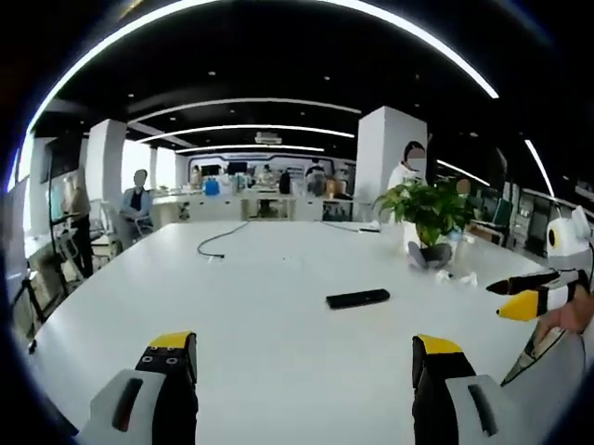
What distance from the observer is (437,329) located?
11.55 inches

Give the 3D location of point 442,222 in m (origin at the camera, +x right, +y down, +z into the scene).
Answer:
(0.481, -0.055, 0.576)

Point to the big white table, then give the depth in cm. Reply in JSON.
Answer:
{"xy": [278, 362], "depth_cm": 24.1}

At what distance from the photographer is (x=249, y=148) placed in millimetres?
4347

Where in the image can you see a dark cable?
(214,237)

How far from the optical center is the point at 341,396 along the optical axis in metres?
0.186

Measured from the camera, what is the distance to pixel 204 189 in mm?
2757

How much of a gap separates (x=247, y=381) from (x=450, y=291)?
0.530 m

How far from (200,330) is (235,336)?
0.065 meters

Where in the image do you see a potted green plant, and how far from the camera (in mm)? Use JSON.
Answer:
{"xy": [429, 218], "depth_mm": 599}

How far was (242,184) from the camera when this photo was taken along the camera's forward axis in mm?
3494

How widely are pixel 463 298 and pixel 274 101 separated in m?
3.532

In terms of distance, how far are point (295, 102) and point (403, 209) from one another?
3020 mm

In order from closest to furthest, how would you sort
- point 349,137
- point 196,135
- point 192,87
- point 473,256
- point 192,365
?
point 192,365 → point 473,256 → point 192,87 → point 196,135 → point 349,137

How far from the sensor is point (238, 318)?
0.326 metres

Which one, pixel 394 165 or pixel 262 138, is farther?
pixel 262 138

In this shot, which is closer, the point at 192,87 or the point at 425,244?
the point at 425,244

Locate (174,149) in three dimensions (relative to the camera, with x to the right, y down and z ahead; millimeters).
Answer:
(-3334, -2201, 3721)

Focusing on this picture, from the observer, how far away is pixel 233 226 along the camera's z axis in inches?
37.86

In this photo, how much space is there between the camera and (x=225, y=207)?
238.0cm

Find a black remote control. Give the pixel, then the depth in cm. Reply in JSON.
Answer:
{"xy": [357, 298], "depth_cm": 40.0}
